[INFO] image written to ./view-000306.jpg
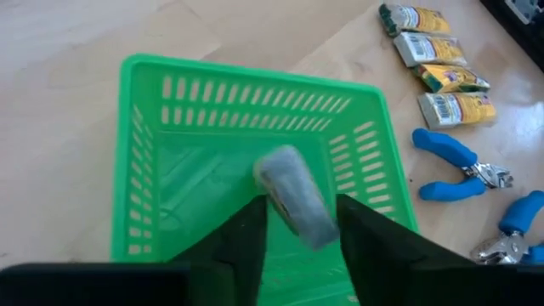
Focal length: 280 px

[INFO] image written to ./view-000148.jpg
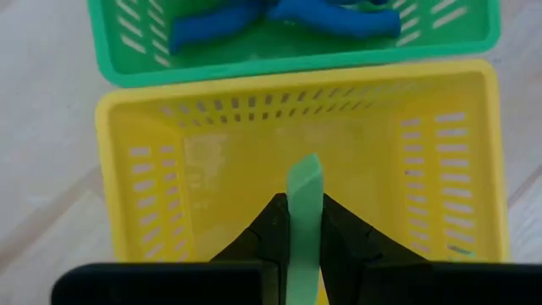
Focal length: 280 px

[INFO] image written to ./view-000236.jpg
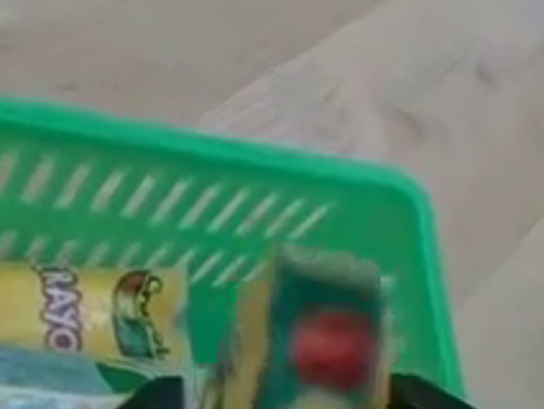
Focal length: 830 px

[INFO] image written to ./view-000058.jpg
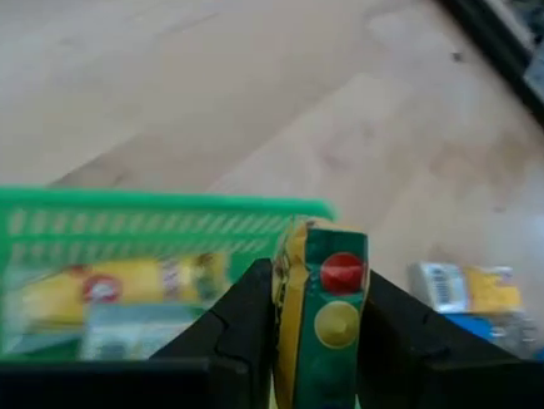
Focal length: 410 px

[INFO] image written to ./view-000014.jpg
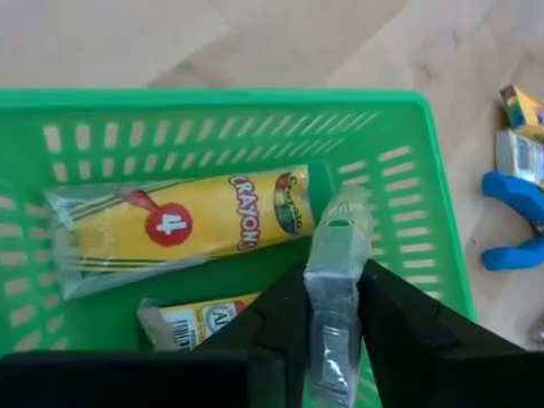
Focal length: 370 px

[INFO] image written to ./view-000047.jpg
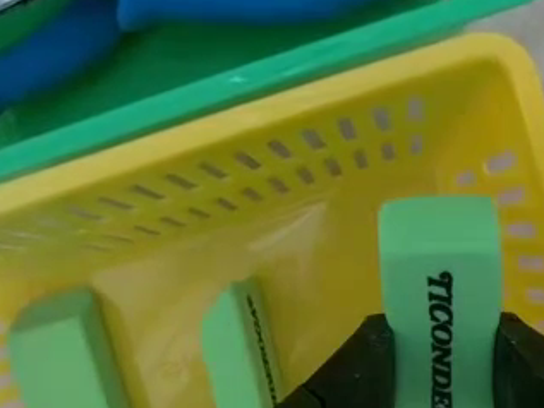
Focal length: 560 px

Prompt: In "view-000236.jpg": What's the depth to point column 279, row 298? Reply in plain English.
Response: The camera sees point column 279, row 298 at a depth of 3.3 inches.

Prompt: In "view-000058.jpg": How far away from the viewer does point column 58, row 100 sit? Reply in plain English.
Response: By my estimate, point column 58, row 100 is 8.4 inches from the camera.

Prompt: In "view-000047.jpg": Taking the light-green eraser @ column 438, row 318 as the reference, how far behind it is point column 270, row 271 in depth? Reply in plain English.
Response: The extra depth of point column 270, row 271 over the light-green eraser @ column 438, row 318 is 2.5 inches.

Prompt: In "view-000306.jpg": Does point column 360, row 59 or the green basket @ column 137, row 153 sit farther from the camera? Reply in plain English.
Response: Of point column 360, row 59 and the green basket @ column 137, row 153, the one sitting further away is point column 360, row 59.

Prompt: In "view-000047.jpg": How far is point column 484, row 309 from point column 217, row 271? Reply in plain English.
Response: Straight-line distance, point column 484, row 309 to point column 217, row 271: 3.4 inches.

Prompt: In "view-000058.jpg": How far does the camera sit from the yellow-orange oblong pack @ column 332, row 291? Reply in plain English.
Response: The yellow-orange oblong pack @ column 332, row 291 sits 2.9 inches from the camera.

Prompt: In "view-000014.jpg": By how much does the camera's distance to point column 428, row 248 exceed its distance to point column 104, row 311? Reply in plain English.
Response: Along the optical axis, point column 428, row 248 lies beyond point column 104, row 311 by 0.8 inches.

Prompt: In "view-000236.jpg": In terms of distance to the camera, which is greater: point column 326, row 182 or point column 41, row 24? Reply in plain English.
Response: Of point column 326, row 182 and point column 41, row 24, the one sitting further away is point column 41, row 24.

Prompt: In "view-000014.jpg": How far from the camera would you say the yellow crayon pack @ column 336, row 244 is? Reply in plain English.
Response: In camera coordinates, the yellow crayon pack @ column 336, row 244 has a depth of 3.6 inches.

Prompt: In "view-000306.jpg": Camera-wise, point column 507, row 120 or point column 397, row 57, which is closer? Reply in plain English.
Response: Of point column 507, row 120 and point column 397, row 57, nearest the camera position is point column 397, row 57.

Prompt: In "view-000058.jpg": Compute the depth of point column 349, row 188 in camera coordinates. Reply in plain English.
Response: The distance between the camera and point column 349, row 188 comes out to 11.5 inches.

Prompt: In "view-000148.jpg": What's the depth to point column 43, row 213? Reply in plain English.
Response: The distance between the camera and point column 43, row 213 comes out to 5.9 inches.

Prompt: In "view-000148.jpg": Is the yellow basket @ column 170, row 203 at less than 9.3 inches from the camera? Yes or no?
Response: Yes

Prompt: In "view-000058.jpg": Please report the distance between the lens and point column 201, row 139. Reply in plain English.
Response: The range from the camera to point column 201, row 139 is 9.7 inches.

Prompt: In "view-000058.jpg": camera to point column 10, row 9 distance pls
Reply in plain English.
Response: Measured from the camera, point column 10, row 9 is 8.6 inches away.

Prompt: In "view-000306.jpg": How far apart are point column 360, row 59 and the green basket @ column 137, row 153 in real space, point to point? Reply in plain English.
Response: As the crow flies, point column 360, row 59 to the green basket @ column 137, row 153 is 9.0 inches.

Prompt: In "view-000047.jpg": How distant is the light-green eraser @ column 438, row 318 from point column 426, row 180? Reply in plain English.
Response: The real-world distance between point column 426, row 180 and the light-green eraser @ column 438, row 318 is approximately 2.5 inches.

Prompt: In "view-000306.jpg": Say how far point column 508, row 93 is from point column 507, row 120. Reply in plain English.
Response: In the real scene, point column 508, row 93 and point column 507, row 120 are separated by 1.9 inches, point to point.

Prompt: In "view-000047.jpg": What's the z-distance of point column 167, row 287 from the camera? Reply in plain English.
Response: Point column 167, row 287 lies at roughly 6.4 inches from the camera.

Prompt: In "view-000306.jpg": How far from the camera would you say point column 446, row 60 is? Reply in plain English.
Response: Measured from the camera, point column 446, row 60 is 11.7 inches away.

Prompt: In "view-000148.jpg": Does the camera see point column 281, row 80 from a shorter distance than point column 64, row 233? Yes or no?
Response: Yes

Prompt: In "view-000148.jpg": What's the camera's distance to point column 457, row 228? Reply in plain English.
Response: Seen from the camera, point column 457, row 228 lies at a depth of 5.1 inches.

